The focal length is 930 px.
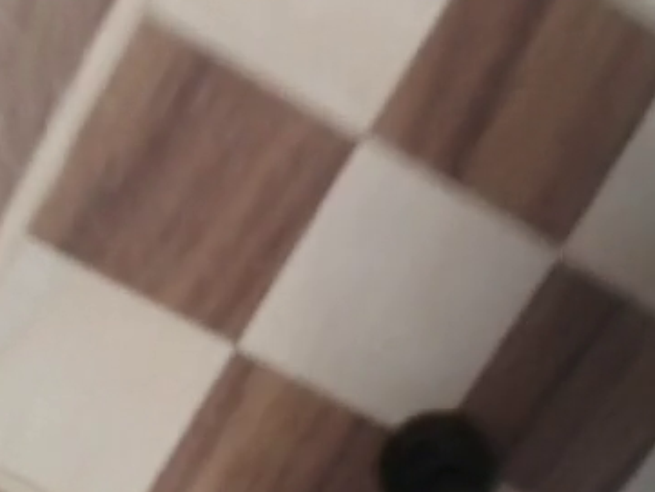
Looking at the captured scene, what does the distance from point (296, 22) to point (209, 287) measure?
34 mm

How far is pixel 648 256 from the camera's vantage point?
4.68 inches

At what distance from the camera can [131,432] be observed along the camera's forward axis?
0.386ft

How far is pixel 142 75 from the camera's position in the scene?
0.341 ft

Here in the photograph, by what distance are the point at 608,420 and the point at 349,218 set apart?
4.7 cm

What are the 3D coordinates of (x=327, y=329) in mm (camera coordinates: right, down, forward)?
(0, 10, 116)

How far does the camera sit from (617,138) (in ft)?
0.372

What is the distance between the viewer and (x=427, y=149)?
0.111 metres

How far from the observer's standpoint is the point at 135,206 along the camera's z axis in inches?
4.28

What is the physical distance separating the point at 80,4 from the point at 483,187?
0.173 feet

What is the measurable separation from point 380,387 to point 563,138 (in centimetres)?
3.9

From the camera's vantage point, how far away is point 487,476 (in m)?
0.117

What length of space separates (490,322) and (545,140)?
0.024 metres

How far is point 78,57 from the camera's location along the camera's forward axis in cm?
10.3

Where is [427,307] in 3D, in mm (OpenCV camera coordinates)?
(13, 8, 117)

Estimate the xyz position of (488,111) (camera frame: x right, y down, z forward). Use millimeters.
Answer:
(20, -16, 110)

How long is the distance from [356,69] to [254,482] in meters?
0.056

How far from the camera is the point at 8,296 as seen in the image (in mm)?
110
